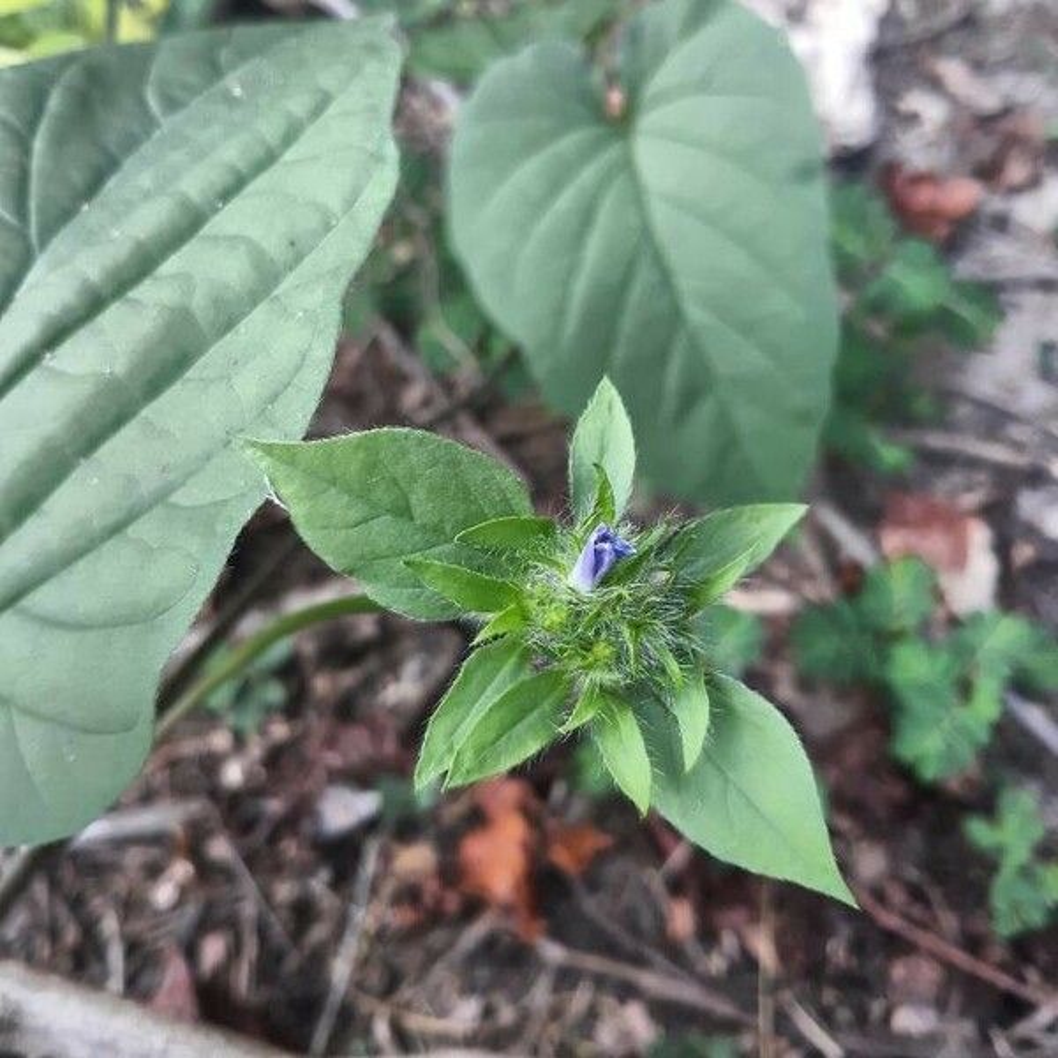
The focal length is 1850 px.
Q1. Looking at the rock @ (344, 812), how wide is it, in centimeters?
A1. about 1.1 centimetres

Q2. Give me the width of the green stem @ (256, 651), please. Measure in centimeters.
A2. about 0.4 centimetres

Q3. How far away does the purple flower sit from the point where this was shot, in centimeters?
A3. about 24.1 centimetres

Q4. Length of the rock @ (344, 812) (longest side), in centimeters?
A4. about 1.6 centimetres

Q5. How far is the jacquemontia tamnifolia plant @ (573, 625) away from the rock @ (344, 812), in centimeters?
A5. about 17.2 centimetres

